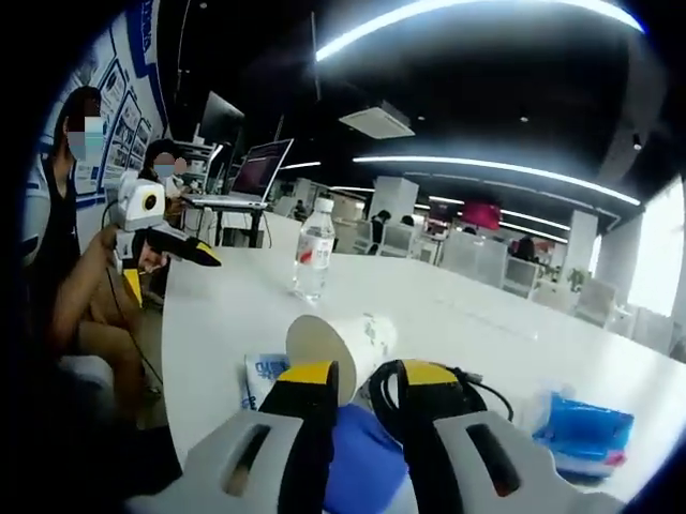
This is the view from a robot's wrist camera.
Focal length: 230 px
### Sweeping your eyes across this photo in one direction, from which side, left or right, should you start so that the white strip at pixel [467, 161] is seen before the bottle at pixel [317, 235]?
1. left
2. right
2

### If you read the photo like a line of English text, does the white strip at pixel [467, 161] come before or after the middle?
1. after
2. before
1

### Using a camera frame where z increases straight out from the lens, is the z value of the bottle at pixel [317, 235] larger than that of the laptop at pixel [263, 161]?
1. no
2. yes
1

### Pulled directly away from the camera, would the paper cup at pixel [360, 342] lead the way ahead of the white strip at pixel [467, 161]?
1. yes
2. no
2

